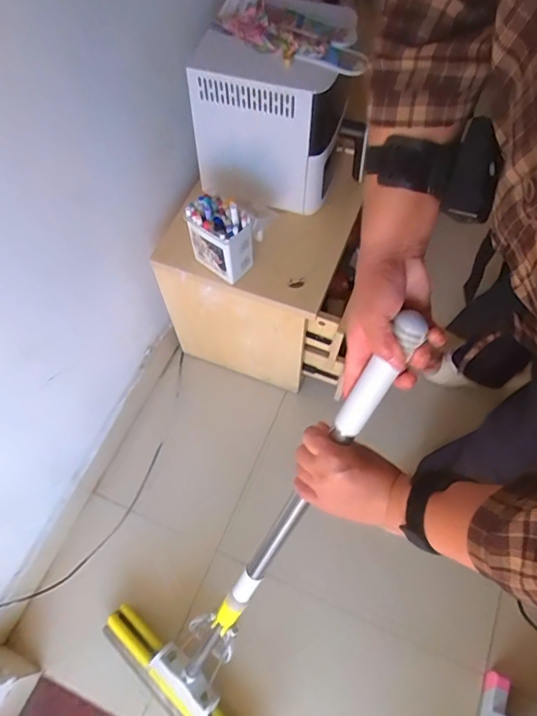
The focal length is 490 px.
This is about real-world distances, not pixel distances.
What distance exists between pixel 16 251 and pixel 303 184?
1.671 ft

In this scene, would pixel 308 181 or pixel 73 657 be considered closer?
pixel 308 181

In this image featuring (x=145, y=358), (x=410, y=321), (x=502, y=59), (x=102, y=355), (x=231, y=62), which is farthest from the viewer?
(x=145, y=358)

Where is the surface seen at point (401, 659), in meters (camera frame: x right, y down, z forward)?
(0.278, 0.629, 1.020)

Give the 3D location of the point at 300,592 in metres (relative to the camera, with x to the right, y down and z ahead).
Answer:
(0.068, 0.494, 1.031)

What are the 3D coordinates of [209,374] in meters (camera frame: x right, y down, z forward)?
(-0.153, 0.043, 1.265)

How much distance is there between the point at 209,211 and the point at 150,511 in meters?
0.684

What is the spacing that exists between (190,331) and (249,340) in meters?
0.174

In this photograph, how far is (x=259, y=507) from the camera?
1.175m

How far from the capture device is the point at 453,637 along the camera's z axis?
40.71 inches

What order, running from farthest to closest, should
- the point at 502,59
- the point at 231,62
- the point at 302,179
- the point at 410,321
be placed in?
the point at 302,179 → the point at 231,62 → the point at 410,321 → the point at 502,59

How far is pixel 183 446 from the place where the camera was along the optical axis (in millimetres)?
1175

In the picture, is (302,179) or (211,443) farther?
(211,443)

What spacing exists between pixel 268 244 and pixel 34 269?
16.57 inches

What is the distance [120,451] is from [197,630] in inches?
18.67

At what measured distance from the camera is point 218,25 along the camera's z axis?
32.56 inches

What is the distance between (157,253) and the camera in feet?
3.132

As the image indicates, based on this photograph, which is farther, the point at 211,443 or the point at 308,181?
the point at 211,443

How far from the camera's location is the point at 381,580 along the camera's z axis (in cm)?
106.4

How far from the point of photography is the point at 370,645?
1024 mm

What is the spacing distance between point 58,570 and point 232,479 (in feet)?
1.391

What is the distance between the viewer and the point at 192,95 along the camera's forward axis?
83.5 cm

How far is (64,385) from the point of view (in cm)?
93.2
